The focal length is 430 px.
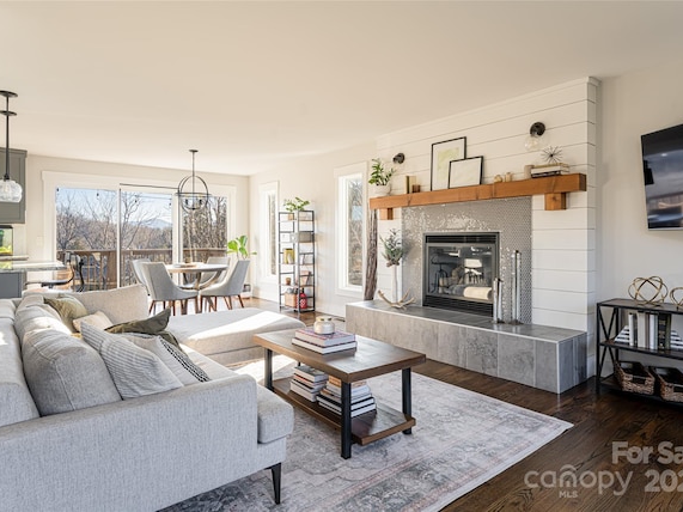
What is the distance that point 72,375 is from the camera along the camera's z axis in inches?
59.2

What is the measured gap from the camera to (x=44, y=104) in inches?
166

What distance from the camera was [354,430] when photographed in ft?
7.72

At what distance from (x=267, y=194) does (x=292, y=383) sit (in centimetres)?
583

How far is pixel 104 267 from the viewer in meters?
7.35

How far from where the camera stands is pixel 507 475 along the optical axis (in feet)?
6.98

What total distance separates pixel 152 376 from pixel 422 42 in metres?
2.55

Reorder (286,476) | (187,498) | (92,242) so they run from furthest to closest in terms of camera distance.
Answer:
(92,242) > (286,476) > (187,498)

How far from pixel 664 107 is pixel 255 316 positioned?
12.5ft

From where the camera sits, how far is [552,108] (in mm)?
3664

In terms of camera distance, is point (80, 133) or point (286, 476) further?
point (80, 133)

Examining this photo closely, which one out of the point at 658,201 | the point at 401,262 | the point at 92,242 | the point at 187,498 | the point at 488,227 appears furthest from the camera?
the point at 92,242

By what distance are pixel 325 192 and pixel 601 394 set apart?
4.54 metres

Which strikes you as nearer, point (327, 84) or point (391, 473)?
point (391, 473)

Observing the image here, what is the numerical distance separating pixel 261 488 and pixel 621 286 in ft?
10.3

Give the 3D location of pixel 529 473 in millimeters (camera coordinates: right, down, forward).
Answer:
(943, 1090, 2145)

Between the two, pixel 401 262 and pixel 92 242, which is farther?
pixel 92 242

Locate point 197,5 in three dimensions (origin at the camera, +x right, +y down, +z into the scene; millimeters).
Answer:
(-797, -1393, 2427)

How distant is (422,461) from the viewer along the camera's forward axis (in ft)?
7.36

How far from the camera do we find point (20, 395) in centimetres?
142

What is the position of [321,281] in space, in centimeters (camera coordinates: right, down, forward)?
(-32, 41, 680)

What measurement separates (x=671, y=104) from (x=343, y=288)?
4355mm

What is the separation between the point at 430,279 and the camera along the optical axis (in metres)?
4.81
